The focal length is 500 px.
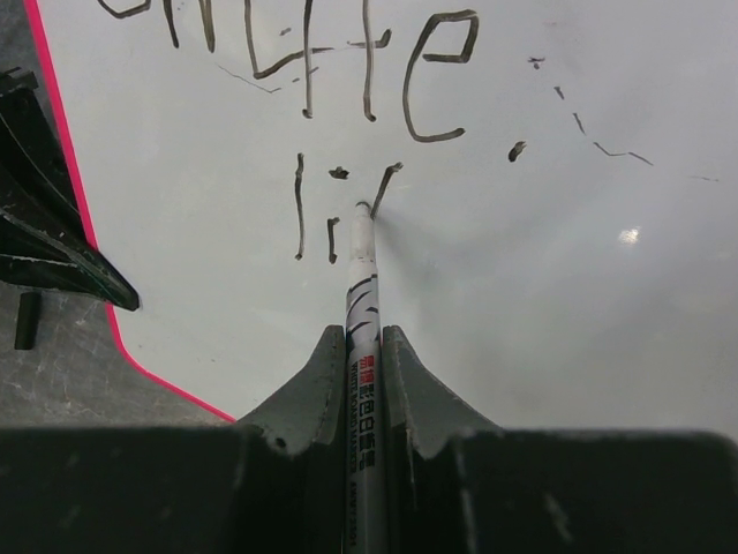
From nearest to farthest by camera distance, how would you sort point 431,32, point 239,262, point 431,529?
point 431,529
point 431,32
point 239,262

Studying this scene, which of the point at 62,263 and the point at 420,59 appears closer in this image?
the point at 420,59

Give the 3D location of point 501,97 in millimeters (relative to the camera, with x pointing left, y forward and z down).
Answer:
(-37, 138, -50)

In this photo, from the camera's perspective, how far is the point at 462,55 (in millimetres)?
137

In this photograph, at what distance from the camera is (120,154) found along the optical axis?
21.6 centimetres

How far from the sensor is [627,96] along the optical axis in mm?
125

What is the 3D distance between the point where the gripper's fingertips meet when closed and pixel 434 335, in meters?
0.058

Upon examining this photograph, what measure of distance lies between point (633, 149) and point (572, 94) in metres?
0.022

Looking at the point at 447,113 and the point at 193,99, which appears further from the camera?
the point at 193,99

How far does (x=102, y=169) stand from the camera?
8.94 inches

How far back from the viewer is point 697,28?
0.370 feet

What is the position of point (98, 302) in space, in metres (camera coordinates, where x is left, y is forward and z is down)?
(0.197, 0.363, 0.019)

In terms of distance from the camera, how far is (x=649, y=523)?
2.9cm

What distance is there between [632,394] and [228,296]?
0.179m

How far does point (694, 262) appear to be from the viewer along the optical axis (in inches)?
5.56

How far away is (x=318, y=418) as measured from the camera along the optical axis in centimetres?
7.9

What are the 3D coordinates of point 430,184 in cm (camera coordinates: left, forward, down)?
(-2.0, 16.3, -3.0)

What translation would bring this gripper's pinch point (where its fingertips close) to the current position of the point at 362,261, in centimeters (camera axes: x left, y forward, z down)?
(0.2, 0.1, -2.2)

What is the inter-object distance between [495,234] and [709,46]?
7.3cm

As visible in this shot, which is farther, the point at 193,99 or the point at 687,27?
the point at 193,99

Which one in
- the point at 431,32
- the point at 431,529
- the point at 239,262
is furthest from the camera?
the point at 239,262

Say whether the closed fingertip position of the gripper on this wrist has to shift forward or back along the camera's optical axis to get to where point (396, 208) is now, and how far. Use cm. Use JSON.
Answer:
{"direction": "forward", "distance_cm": 2.4}

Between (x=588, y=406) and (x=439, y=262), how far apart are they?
8.1 centimetres

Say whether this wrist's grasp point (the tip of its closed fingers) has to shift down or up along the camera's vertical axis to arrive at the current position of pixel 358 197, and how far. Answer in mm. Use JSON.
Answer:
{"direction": "up", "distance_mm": 46}

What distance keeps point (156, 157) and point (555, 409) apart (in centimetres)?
19.3

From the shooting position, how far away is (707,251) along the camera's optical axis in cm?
13.8

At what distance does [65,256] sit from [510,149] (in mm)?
240
